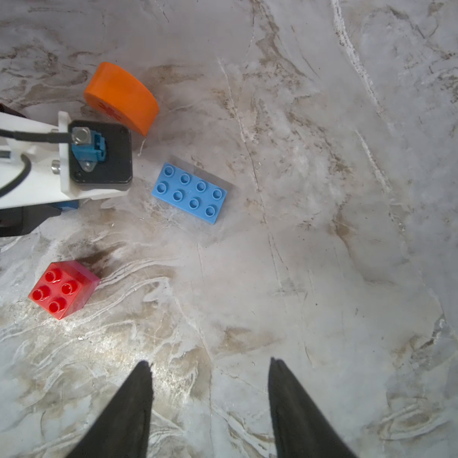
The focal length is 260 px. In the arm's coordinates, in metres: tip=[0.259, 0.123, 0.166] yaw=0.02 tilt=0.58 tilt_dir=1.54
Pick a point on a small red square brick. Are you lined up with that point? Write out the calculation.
Small red square brick: pixel (66, 285)
Where the gripper would land: (208, 303)
Error right in the picture ≈ -0.115 m
Error up in the picture ≈ 0.018 m
Picture right, in the arm's axes = (cos(yaw), sin(yaw)) = (cos(0.02), sin(0.02)) = (1.000, 0.020)
Picture up, in the arm's axes = (-sin(yaw), cos(yaw)) = (-0.020, 1.000)
Move = error right × picture right + error up × picture up = -0.115 × (1.000, 0.020) + 0.018 × (-0.020, 1.000) = (-0.115, 0.016) m
New position = tip + move = (0.259, 0.123) + (-0.115, 0.016) = (0.144, 0.139) m
Distance to move = √((-0.115)² + 0.016²) = 0.116 m
Lined up (within 0.02 m)? 0.116 ≥ 0.02, so no
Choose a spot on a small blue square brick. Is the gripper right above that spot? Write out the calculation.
Small blue square brick: pixel (196, 196)
Where the gripper would land: (208, 303)
Error right in the picture ≈ -0.012 m
Error up in the picture ≈ 0.092 m
Picture right, in the arm's axes = (cos(yaw), sin(yaw)) = (cos(0.02), sin(0.02)) = (1.000, 0.020)
Picture up, in the arm's axes = (-sin(yaw), cos(yaw)) = (-0.020, 1.000)
Move = error right × picture right + error up × picture up = -0.012 × (1.000, 0.020) + 0.092 × (-0.020, 1.000) = (-0.014, 0.092) m
New position = tip + move = (0.259, 0.123) + (-0.014, 0.092) = (0.245, 0.215) m
Distance to move = √((-0.014)² + 0.092²) = 0.093 m
Lined up (within 0.02 m)? 0.093 ≥ 0.02, so no
